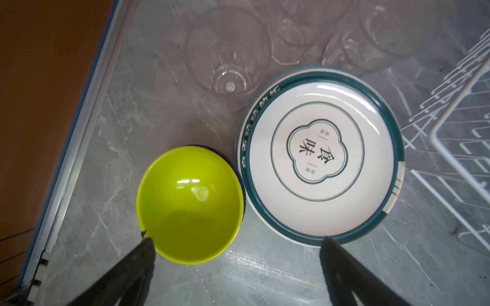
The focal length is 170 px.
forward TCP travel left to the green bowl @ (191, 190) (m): 0.11
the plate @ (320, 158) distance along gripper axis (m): 0.13
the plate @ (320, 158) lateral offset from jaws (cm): right: 11
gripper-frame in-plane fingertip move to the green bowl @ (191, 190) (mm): left: 56; down: 48
